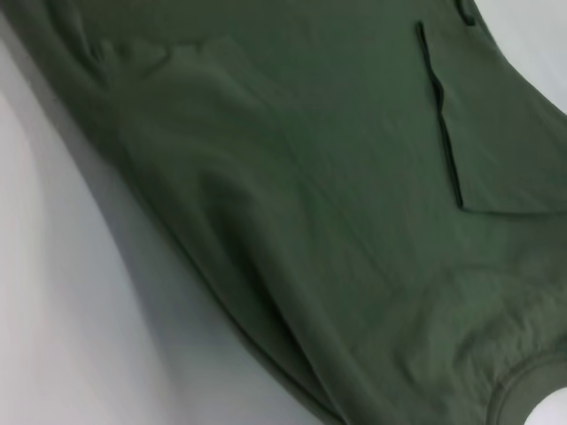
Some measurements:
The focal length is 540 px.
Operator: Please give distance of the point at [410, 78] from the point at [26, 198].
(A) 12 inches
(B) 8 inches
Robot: (A) 12 inches
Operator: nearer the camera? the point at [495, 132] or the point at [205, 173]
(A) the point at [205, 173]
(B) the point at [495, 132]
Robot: (A) the point at [205, 173]
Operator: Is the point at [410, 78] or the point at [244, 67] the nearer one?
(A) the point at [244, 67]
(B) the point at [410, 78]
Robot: (A) the point at [244, 67]
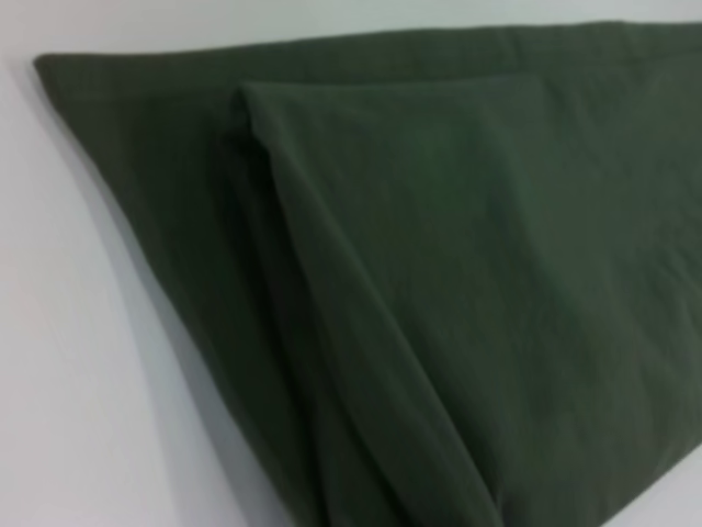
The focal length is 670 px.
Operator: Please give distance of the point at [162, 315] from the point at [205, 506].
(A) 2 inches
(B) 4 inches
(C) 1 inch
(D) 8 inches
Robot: (A) 2 inches
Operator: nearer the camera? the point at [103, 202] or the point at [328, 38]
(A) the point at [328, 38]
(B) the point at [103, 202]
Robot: (B) the point at [103, 202]
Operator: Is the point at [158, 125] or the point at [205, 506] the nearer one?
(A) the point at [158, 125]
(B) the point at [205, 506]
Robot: (B) the point at [205, 506]
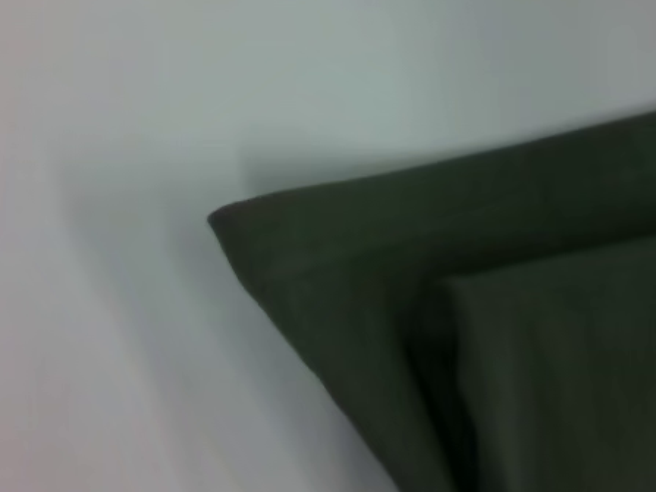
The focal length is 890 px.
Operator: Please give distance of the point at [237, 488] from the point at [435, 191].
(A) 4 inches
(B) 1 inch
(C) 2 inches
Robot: (A) 4 inches
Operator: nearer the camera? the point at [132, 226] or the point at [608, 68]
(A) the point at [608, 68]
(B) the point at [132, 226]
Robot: (B) the point at [132, 226]
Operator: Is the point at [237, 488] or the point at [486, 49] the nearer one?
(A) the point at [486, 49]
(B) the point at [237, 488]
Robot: (B) the point at [237, 488]
